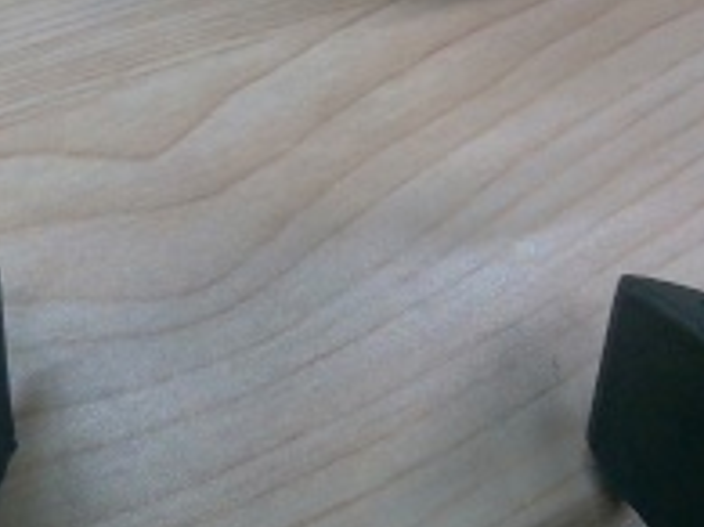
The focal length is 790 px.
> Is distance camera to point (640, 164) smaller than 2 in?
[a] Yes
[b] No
b
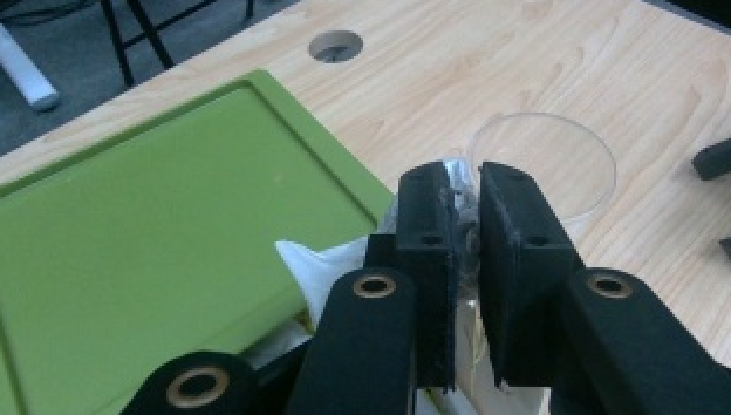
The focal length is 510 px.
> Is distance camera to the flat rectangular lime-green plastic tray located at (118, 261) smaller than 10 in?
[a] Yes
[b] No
a
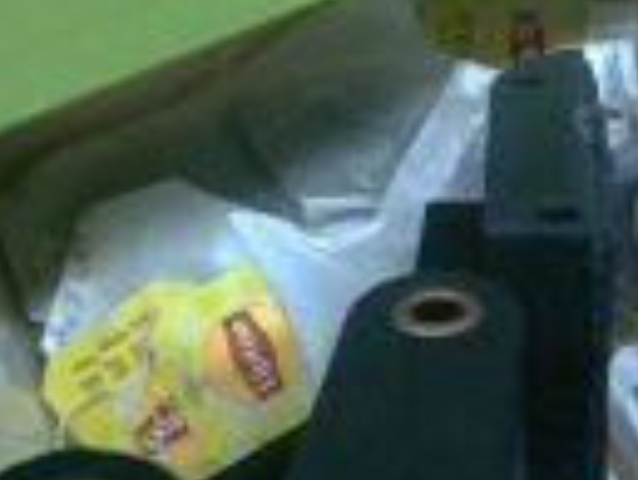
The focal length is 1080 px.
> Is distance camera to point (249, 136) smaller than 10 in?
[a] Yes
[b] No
a
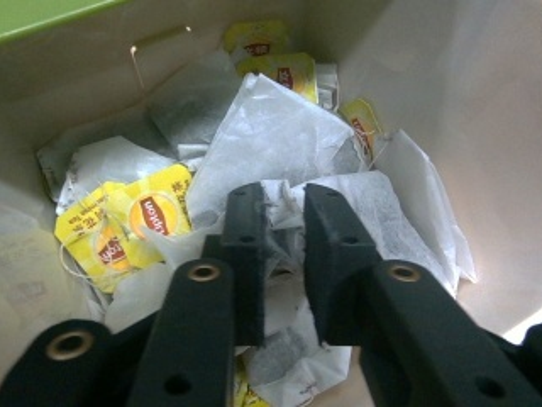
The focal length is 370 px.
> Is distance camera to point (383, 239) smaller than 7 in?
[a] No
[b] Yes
b
